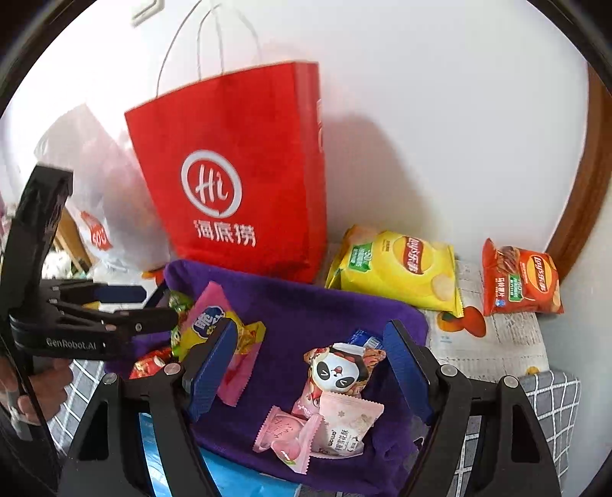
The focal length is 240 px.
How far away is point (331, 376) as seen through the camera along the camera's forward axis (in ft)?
0.587

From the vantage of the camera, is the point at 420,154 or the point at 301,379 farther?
the point at 420,154

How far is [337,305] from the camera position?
273 millimetres

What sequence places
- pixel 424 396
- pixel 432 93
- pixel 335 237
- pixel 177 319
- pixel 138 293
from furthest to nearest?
pixel 335 237 → pixel 432 93 → pixel 138 293 → pixel 177 319 → pixel 424 396

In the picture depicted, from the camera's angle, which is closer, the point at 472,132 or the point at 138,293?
the point at 138,293

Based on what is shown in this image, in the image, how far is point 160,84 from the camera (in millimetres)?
258

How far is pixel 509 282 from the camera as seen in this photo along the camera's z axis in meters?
0.257

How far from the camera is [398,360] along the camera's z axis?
0.301 ft

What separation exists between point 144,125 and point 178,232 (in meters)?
0.163

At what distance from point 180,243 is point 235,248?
0.108 m

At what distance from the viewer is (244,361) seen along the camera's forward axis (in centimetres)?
22.5

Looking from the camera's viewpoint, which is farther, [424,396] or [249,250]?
[249,250]

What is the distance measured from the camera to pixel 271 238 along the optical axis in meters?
0.262

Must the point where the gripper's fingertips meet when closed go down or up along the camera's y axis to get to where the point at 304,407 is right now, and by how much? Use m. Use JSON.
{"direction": "down", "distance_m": 0.098}

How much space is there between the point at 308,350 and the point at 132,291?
20.0cm

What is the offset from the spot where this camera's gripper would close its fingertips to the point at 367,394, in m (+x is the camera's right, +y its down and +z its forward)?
(0.055, 0.095, 0.071)

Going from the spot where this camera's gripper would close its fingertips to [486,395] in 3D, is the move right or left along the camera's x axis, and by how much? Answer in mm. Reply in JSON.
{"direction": "right", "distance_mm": 61}

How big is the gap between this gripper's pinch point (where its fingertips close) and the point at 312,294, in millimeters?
150

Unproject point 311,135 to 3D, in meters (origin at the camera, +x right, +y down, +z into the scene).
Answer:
(0.000, -0.118, 0.201)

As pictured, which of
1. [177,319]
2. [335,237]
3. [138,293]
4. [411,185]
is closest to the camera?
[177,319]

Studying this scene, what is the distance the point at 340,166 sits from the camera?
322mm

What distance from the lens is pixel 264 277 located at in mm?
292

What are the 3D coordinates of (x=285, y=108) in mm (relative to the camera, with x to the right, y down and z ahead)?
(-20, -120, 157)

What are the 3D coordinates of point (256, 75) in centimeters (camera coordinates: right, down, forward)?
(-4.3, -14.6, 14.1)

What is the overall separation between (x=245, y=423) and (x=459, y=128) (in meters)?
0.441

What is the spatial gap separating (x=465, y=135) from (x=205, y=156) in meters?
0.332

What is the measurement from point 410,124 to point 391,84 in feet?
0.201
